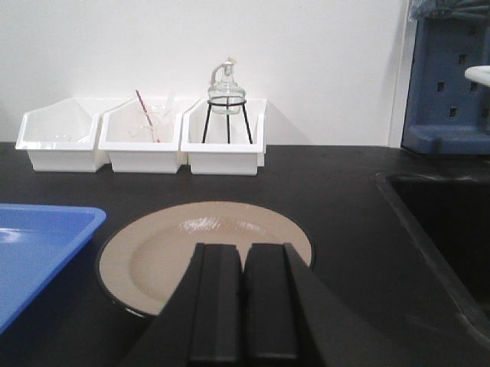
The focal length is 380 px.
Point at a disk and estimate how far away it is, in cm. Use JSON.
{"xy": [177, 256], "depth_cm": 42.7}
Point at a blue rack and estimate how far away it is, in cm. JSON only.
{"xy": [448, 85], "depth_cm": 80.5}
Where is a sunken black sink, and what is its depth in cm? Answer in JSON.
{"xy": [444, 222], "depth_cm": 68.7}
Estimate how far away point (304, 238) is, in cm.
41.7
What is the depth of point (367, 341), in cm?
7.1
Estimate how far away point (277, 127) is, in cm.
90.0
